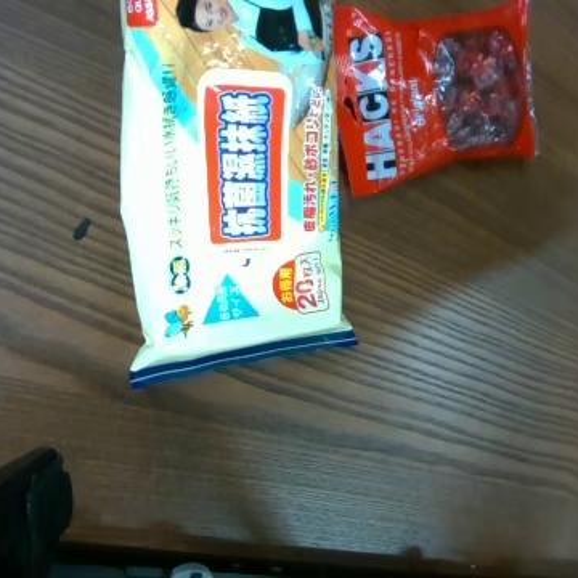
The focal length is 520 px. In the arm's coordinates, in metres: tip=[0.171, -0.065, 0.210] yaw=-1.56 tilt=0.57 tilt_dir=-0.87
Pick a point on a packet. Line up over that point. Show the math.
Packet: at (230, 199)
Going straight down, the gripper lands at: (157, 316)
Offset right in the picture ≈ 0.039 m
Offset up in the picture ≈ 0.062 m
Picture right, in the arm's axes = (cos(yaw), sin(yaw)) = (cos(-1.56), sin(-1.56)) = (0.011, -1.000)
Picture up, in the arm's axes = (-sin(yaw), cos(yaw)) = (1.000, 0.011)
Move = offset right × picture right + offset up × picture up = 0.039 × (0.011, -1.000) + 0.062 × (1.000, 0.011) = (0.062, -0.038) m
Goal = tip + move = (0.171, -0.065) + (0.062, -0.038) = (0.233, -0.103) m
Distance to move = √(0.062² + (-0.038)²) = 0.073 m
Lined up to begin with (within 0.02 m)? 0.073 ≥ 0.02, so no
